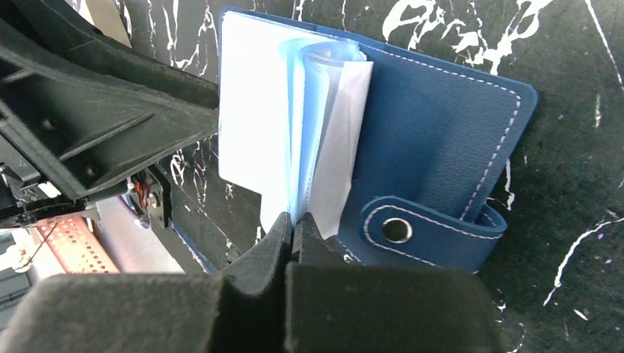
Is the point at (96, 127) farther from the camera than the point at (165, 172), or is it the other way around? the point at (165, 172)
Roughly how much farther back than the point at (438, 105) is the point at (122, 245)? I need it in cm. 49.0 cm
Estimate depth: the point at (312, 17). I need it in cm. 16.1 cm
What's the distance from my viewpoint to the point at (456, 131)? I need it in cm. 12.0 cm
The point at (524, 275) — depth? I need it in cm. 12.3 cm
Please estimate how far the point at (456, 131) lies from the point at (312, 17). I need it in cm. 9.2 cm
